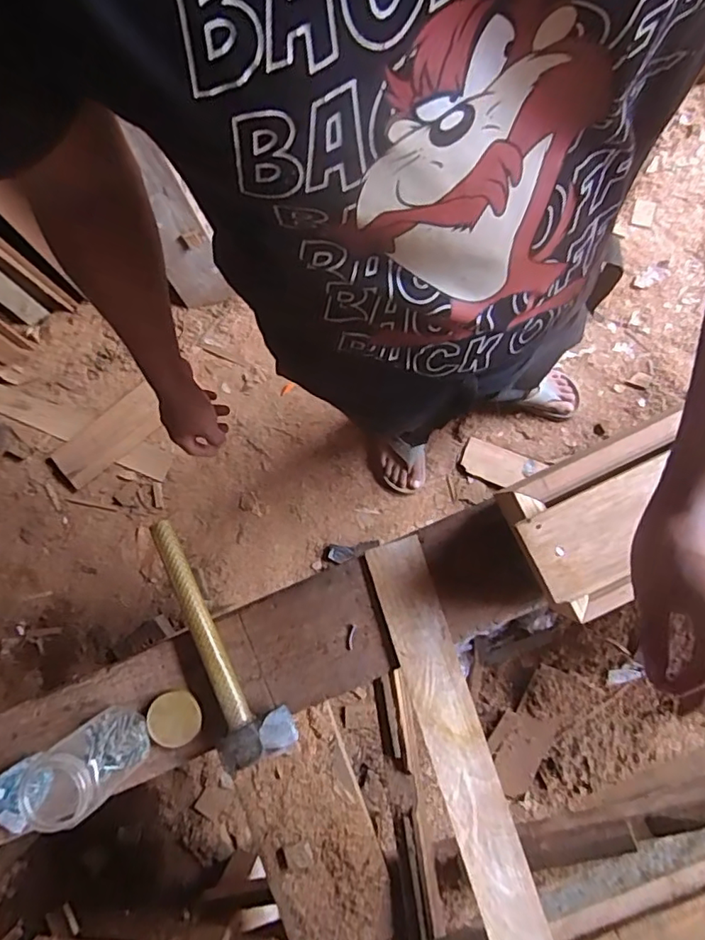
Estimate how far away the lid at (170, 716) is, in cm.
67.0
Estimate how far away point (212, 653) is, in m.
0.649
